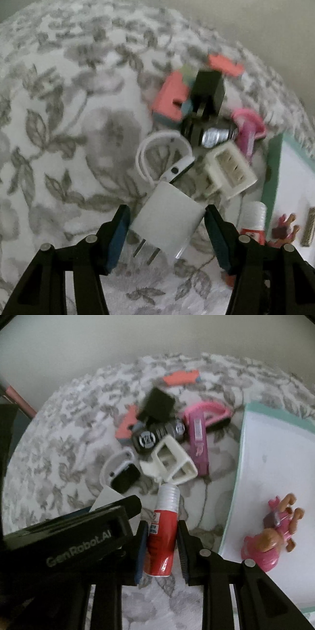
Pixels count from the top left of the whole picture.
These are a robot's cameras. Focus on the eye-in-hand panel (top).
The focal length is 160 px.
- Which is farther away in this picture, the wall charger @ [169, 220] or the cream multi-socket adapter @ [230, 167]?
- the cream multi-socket adapter
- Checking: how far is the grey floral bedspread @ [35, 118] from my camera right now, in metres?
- 0.14 metres
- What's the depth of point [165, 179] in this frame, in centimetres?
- 13 centimetres
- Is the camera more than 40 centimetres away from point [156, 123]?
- no
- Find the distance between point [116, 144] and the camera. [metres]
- 0.16 metres
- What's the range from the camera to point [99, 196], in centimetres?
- 14 centimetres
